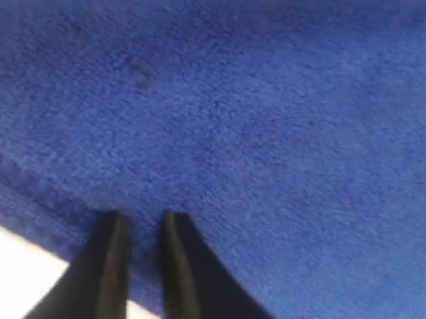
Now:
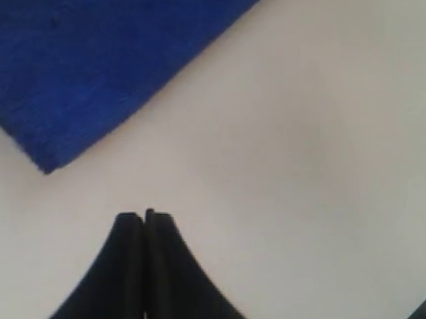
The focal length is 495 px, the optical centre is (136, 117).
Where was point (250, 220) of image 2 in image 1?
out of view
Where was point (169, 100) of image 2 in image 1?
out of view
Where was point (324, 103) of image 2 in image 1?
out of view
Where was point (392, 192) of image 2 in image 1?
out of view
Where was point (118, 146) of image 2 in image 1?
out of view
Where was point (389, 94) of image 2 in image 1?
out of view
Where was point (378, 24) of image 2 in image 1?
out of view
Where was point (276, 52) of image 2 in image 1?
out of view
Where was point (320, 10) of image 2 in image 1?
out of view
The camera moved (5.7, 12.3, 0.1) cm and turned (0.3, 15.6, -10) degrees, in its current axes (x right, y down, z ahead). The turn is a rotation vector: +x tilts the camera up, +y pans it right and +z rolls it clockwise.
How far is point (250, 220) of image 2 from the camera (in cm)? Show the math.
Match in image 1: out of view, so can't triangulate
Estimated depth ≈ 24.3 cm
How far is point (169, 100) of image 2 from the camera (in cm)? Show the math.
Match in image 1: out of view, so can't triangulate
Estimated depth ≈ 21.0 cm
